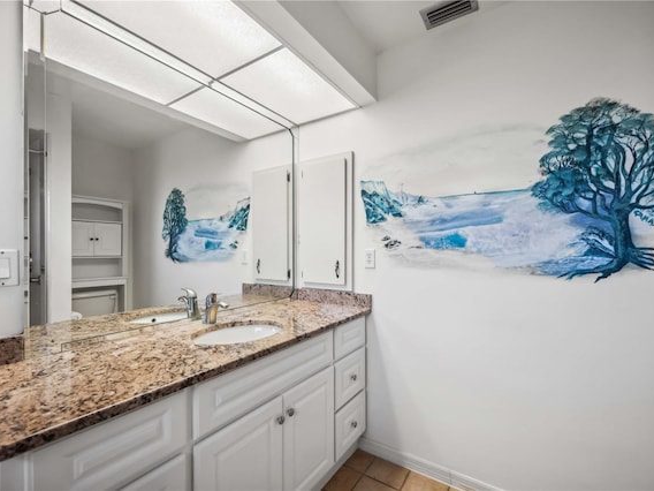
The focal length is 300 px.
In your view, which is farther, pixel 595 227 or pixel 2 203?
pixel 595 227

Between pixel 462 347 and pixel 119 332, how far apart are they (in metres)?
1.68

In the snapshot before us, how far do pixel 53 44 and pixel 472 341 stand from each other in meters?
2.29

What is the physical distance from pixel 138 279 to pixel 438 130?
1.73 meters

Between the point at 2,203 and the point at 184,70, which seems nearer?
the point at 2,203

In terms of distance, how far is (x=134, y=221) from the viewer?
1.39m

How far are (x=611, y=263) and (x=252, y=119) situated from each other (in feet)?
7.03

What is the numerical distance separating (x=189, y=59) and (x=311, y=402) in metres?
1.82

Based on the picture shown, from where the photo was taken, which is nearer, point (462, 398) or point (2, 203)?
point (2, 203)

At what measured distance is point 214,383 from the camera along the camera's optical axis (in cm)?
102

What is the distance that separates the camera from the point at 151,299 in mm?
1475

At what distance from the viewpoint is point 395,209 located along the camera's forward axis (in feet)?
6.02

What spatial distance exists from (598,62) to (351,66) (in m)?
1.13

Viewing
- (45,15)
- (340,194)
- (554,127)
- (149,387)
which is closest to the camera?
(149,387)

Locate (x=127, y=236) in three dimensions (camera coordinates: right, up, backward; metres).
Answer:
(-0.90, 0.04, -1.37)

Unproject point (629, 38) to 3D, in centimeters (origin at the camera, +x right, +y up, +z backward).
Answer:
(129, 88, -129)

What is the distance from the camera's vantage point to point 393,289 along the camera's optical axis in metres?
1.86

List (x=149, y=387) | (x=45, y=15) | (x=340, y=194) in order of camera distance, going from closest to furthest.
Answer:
(x=149, y=387), (x=45, y=15), (x=340, y=194)

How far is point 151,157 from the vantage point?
1461 millimetres

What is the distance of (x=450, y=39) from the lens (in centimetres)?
170

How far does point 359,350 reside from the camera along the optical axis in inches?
73.8

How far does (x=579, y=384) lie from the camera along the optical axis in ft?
4.55

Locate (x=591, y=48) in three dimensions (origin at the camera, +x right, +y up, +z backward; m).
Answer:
(1.19, 0.88, -1.36)
